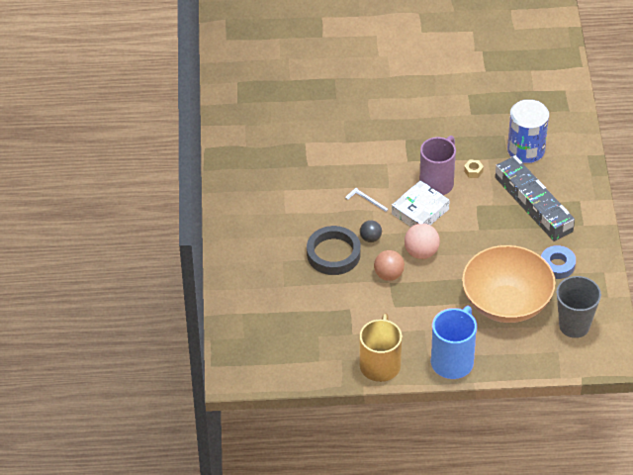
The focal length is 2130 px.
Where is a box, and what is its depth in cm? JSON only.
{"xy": [534, 198], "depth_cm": 406.2}
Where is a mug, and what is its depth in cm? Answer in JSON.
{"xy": [438, 163], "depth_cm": 404.9}
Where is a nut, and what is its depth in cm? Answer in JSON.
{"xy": [473, 165], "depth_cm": 416.1}
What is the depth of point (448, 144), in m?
4.091
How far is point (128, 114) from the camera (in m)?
5.503
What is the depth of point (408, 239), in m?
3.982
